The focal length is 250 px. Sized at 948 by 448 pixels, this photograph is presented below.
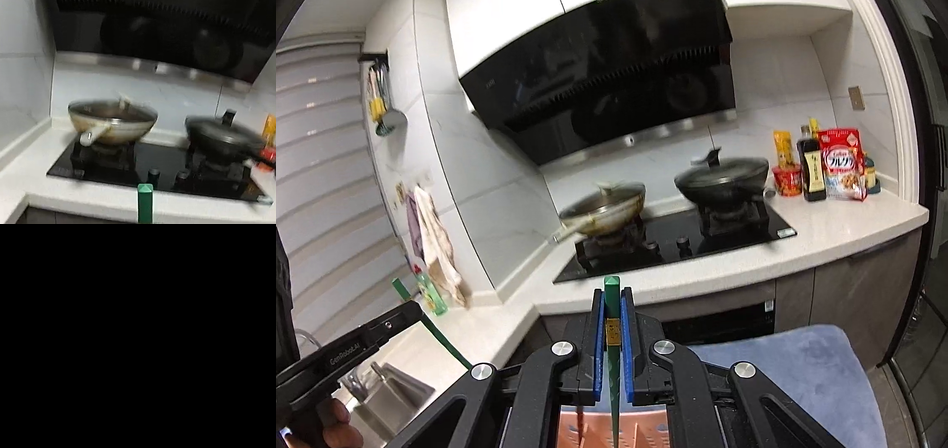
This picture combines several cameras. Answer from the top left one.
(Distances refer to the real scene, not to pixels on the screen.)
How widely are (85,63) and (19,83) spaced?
38.4cm

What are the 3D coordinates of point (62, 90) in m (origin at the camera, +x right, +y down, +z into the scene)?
(-0.360, -0.113, 1.148)

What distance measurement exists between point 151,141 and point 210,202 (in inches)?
19.72

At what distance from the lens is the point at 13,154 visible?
76.4 centimetres

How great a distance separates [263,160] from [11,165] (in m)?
0.791

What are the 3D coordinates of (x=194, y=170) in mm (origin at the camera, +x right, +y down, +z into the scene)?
(211, 213, 875)

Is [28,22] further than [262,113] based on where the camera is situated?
No

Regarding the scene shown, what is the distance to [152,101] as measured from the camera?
1153 millimetres

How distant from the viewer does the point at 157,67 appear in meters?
1.062

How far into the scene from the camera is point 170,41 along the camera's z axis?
3.174 ft

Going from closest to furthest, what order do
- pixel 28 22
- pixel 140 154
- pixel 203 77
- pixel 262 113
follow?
pixel 28 22, pixel 140 154, pixel 203 77, pixel 262 113

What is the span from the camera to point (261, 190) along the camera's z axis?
2.607 feet

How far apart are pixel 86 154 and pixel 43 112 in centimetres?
36.7

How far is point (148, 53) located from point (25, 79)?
1.640ft

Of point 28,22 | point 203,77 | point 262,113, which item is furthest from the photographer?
point 262,113

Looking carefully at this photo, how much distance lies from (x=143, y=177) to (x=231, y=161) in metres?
0.323

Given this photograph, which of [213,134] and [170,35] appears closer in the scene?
[213,134]

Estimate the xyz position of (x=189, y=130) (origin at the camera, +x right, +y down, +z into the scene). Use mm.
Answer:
(185, 66, 876)

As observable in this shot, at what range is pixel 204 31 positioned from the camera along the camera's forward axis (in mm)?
914

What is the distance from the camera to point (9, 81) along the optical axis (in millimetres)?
715

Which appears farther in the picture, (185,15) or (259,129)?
(259,129)

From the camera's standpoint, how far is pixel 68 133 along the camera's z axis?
1.114 meters

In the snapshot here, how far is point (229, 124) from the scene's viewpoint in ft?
2.772
